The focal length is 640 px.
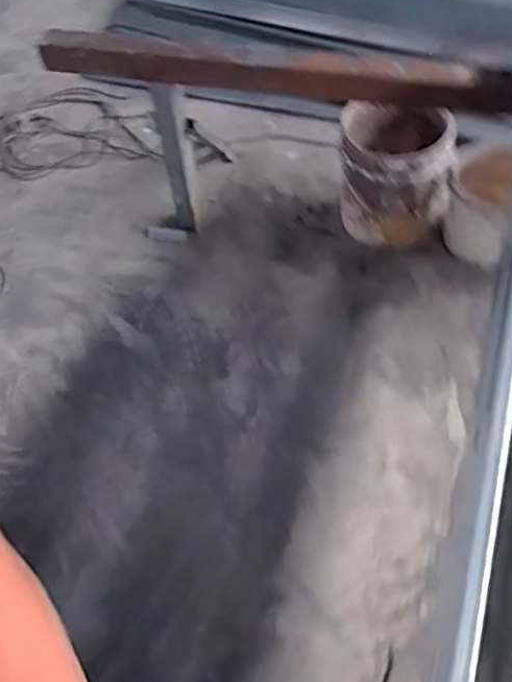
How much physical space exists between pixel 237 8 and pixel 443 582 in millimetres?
2208

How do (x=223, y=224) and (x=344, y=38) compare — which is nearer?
(x=223, y=224)

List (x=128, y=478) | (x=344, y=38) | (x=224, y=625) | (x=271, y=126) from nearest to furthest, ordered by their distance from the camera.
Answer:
(x=224, y=625), (x=128, y=478), (x=271, y=126), (x=344, y=38)

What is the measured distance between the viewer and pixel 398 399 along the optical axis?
1.665 metres

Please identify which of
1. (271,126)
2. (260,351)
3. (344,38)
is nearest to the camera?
(260,351)

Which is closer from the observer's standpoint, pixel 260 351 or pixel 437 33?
pixel 260 351

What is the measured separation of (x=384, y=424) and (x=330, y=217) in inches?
28.30

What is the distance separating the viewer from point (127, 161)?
2.291m

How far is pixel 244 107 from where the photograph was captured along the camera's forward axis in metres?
2.062

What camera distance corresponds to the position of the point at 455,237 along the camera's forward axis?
190.3cm

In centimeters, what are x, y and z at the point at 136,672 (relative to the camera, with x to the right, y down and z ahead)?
(-24.7, 66.9, 138.1)

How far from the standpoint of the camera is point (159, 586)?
1472mm

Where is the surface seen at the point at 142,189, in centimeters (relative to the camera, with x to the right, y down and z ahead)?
(-40.3, -53.8, 222.2)

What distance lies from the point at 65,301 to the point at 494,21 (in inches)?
65.92

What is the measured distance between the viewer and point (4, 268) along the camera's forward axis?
6.499 feet

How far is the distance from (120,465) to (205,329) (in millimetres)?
461

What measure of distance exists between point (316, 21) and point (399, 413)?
1.629 meters

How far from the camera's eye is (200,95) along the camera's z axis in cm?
202.3

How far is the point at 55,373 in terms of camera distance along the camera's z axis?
1799mm

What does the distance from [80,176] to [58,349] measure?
747 millimetres

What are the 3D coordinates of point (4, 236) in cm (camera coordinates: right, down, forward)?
(-82.6, -34.4, 205.3)

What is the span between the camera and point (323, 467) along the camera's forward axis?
63.62 inches

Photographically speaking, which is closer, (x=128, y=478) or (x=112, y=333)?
(x=128, y=478)
